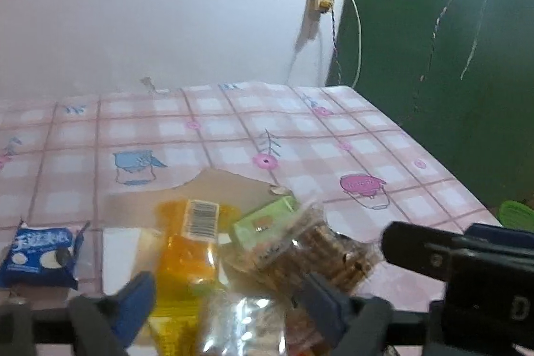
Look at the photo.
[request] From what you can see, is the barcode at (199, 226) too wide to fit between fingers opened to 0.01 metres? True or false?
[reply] True.
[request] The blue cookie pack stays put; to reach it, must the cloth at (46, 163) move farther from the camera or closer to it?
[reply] closer
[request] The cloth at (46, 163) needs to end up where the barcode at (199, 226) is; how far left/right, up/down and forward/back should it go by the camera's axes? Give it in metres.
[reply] right 0.187, down 0.057 and back 0.109
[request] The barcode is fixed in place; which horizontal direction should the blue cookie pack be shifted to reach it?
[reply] right
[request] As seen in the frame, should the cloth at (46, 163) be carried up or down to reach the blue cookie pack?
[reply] down
